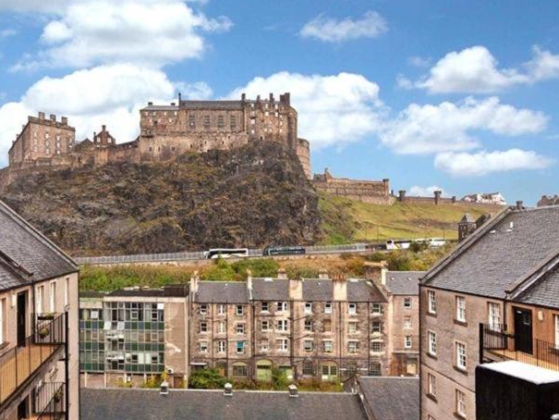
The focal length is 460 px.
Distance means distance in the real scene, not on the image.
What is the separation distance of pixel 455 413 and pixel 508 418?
2312 centimetres

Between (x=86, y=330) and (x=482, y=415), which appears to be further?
(x=86, y=330)

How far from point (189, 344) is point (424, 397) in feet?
82.2

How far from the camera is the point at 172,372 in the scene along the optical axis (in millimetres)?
42488

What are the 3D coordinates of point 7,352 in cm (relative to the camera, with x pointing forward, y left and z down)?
(1243, 803, 419)

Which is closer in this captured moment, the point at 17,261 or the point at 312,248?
the point at 17,261

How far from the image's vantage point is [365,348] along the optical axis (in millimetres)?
46485

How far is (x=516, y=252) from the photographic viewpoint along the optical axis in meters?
23.6

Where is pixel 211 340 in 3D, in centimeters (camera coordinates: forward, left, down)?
(4480, 688, 1306)

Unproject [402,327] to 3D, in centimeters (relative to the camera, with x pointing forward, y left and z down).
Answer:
(4741, -1185, 1180)

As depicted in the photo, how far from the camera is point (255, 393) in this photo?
3125cm

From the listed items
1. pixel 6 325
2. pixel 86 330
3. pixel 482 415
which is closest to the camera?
pixel 482 415

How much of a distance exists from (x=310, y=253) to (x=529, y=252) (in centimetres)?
5599

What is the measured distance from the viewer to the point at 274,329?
46147 mm

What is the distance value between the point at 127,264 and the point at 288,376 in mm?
33640

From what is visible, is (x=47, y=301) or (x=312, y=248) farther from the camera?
(x=312, y=248)

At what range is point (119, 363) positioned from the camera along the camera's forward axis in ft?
138

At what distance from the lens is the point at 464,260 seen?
26006mm

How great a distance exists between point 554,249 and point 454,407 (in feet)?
27.7

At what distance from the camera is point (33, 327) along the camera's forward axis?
49.9 ft

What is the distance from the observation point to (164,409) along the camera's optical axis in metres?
28.5

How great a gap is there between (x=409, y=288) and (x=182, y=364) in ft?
78.9

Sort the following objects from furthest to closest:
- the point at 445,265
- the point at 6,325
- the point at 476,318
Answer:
the point at 445,265
the point at 476,318
the point at 6,325
